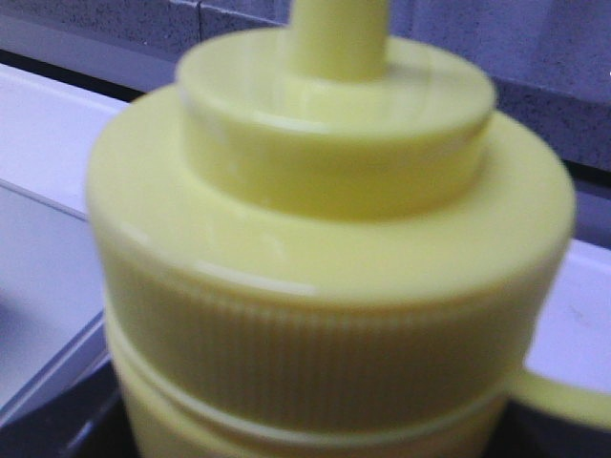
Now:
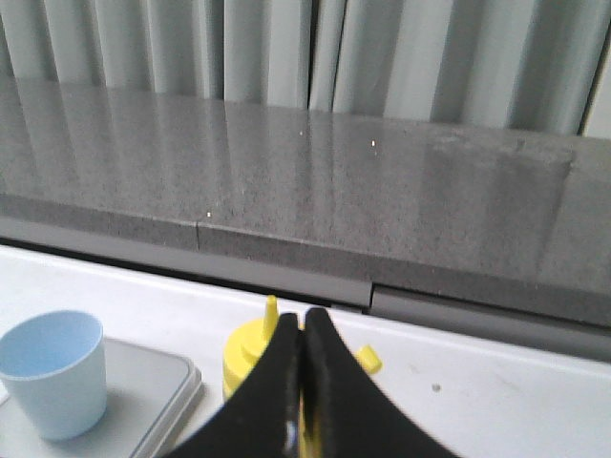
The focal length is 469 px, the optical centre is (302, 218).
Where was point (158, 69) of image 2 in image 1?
out of view
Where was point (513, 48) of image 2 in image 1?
out of view
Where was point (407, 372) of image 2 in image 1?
[567, 318]
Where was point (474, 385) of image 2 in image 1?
out of view
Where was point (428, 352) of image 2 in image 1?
[601, 284]
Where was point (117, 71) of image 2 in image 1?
out of view
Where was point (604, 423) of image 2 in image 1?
out of view
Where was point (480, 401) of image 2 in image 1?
out of view
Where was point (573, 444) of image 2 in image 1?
out of view
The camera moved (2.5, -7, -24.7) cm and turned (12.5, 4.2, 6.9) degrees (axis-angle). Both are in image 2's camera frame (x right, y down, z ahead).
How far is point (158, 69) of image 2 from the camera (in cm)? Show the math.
Match in image 1: out of view, so can't triangulate
Estimated depth ≈ 119.3 cm
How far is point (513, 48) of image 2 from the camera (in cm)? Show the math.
Match in image 1: out of view, so can't triangulate
Estimated depth ≈ 98.1 cm
